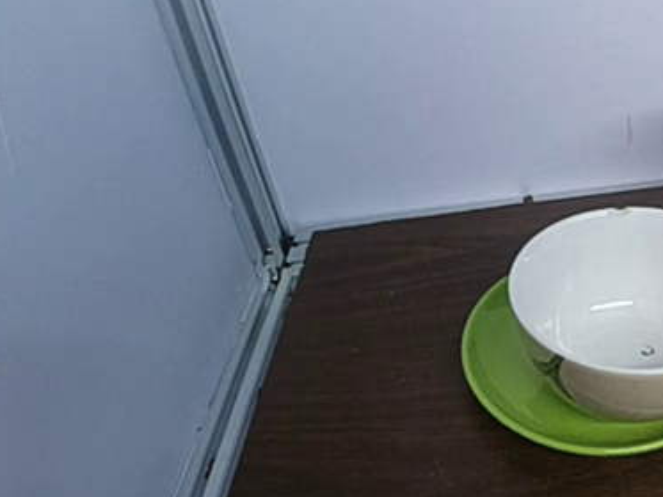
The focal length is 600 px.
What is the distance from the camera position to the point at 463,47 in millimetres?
421

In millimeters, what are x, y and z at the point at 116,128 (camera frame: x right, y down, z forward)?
(-132, -73, 347)

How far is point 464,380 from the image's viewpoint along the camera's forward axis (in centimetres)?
31.3

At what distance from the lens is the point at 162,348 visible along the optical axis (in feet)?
1.186

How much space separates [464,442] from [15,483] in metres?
0.212

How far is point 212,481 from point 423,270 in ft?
0.653

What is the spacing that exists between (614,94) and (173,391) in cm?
38.5

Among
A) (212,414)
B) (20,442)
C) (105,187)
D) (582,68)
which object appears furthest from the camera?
(582,68)

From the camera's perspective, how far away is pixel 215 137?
468 millimetres

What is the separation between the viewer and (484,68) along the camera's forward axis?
0.428m

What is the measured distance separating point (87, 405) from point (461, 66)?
34.4 centimetres

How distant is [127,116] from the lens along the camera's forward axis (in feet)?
1.181

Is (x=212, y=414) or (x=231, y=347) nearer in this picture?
(x=212, y=414)

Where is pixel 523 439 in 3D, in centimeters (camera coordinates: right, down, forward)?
(9.3, 9.3, 27.0)

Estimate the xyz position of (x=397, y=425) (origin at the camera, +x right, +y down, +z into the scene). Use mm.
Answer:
(34, 92, 301)

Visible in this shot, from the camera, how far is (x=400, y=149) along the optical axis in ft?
1.562

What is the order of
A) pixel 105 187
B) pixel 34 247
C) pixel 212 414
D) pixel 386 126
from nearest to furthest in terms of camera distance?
pixel 34 247, pixel 105 187, pixel 212 414, pixel 386 126

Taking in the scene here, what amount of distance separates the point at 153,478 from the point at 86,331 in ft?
0.320

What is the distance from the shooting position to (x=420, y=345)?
0.348 metres

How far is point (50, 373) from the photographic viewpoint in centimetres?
26.3

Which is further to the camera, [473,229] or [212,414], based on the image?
[473,229]

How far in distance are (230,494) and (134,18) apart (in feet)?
1.017

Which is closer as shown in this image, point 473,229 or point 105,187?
point 105,187
